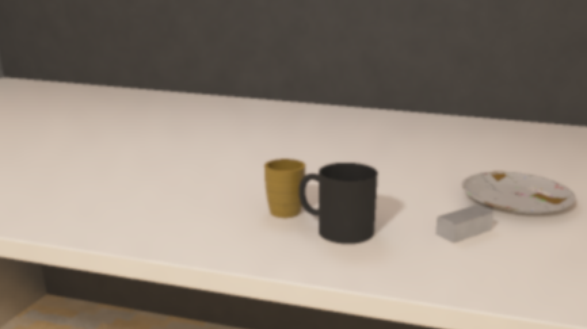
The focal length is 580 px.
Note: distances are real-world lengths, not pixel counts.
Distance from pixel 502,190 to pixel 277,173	39.2 centimetres
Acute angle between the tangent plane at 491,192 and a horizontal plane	2 deg
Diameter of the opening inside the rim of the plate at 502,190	16.9 centimetres
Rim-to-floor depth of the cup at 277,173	7.0 centimetres
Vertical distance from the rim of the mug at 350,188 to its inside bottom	8.7 centimetres
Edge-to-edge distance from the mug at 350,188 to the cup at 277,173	1.3 centimetres
